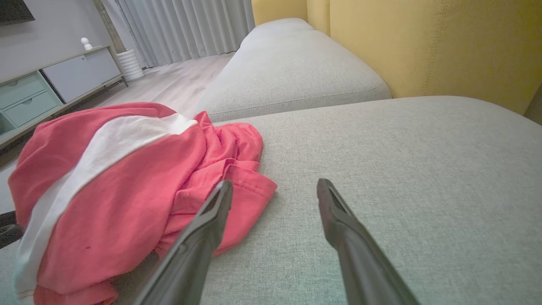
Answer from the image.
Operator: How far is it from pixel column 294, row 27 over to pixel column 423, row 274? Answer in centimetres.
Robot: 174.8 centimetres
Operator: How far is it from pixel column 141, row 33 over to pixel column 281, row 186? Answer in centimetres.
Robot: 423.0 centimetres
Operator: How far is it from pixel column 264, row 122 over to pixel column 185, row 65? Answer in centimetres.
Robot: 332.9 centimetres
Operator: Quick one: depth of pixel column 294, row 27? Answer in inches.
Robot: 58.9 inches
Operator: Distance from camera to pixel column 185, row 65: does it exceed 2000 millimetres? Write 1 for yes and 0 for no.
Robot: 1
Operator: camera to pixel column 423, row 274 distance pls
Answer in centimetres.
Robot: 14.3 centimetres
